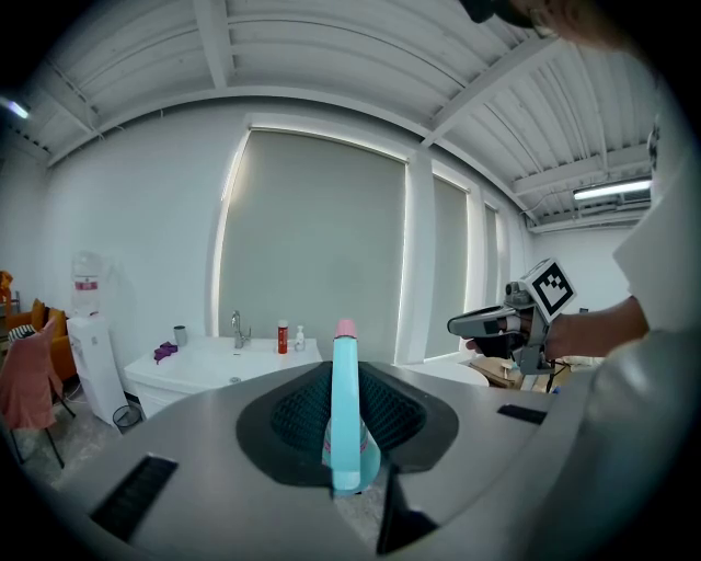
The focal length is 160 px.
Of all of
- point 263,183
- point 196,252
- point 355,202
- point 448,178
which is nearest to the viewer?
point 196,252

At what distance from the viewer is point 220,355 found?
78.5cm

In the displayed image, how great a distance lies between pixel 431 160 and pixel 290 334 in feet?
7.091

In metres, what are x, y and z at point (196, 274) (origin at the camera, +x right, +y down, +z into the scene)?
(-1.019, -0.043, 0.865)

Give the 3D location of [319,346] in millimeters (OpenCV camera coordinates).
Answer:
(-248, 531, 1265)

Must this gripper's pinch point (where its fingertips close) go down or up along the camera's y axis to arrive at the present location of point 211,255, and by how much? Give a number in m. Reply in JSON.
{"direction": "up", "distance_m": 0.228}

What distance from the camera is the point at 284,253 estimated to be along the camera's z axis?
1.177 m

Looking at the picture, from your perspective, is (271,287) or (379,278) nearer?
(271,287)

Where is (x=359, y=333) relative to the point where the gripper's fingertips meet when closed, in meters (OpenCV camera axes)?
(0.074, 0.400, 1.269)

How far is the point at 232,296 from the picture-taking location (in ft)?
3.468

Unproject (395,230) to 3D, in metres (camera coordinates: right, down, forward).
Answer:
(0.428, -0.472, 1.481)

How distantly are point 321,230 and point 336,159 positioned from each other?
70.7cm

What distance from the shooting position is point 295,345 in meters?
1.037

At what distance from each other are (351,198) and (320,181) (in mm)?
300

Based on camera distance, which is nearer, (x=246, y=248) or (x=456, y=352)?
(x=246, y=248)

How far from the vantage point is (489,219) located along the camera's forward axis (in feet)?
6.007

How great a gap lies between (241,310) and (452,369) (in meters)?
1.741

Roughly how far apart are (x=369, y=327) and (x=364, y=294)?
0.973 feet

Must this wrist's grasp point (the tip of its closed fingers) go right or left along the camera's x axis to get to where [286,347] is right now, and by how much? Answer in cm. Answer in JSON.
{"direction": "left", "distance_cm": 41.8}

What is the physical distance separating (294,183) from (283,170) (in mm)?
156

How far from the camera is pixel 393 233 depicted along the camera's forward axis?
1.474 m

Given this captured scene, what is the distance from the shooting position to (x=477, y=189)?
1.669m

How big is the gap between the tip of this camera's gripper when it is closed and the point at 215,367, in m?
0.998

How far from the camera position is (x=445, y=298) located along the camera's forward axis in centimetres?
165.0

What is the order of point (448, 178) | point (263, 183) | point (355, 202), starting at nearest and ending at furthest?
point (263, 183) → point (355, 202) → point (448, 178)

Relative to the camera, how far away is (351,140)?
127.4cm
